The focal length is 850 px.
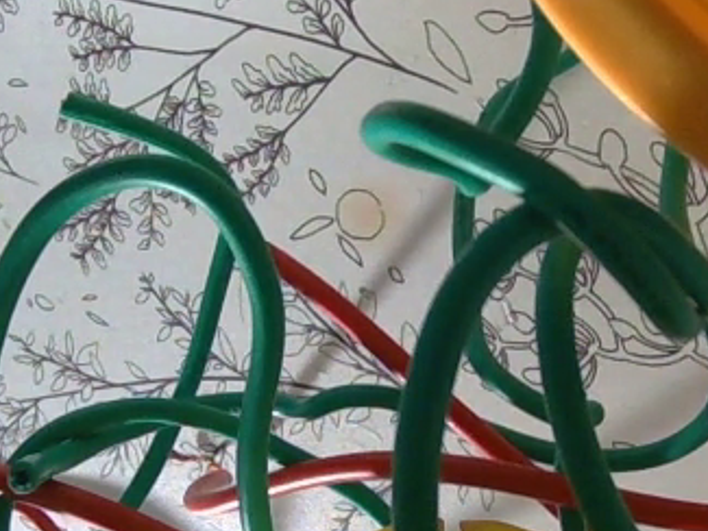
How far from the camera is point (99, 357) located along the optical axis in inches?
7.08

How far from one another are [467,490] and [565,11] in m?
0.104

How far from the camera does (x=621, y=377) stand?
12.9 centimetres

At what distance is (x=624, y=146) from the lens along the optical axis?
0.395 ft

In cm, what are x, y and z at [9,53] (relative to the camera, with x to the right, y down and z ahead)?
(-6.7, -4.2, 17.2)

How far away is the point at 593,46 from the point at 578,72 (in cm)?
6.5

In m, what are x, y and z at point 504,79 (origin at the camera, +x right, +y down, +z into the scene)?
(0.023, -0.028, 0.126)

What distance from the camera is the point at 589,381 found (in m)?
0.132

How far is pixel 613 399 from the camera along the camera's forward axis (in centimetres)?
13.0

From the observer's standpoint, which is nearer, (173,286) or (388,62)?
(388,62)

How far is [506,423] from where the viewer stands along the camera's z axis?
5.47 inches

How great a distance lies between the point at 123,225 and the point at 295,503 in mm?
63

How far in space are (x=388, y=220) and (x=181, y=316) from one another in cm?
4.9

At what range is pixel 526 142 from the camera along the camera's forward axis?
127 mm

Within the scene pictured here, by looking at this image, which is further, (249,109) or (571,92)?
(249,109)

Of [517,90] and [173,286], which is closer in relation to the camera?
[517,90]

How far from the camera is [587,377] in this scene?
13.1 cm

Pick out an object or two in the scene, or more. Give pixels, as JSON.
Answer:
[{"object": "green cable", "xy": [578, 231]}]
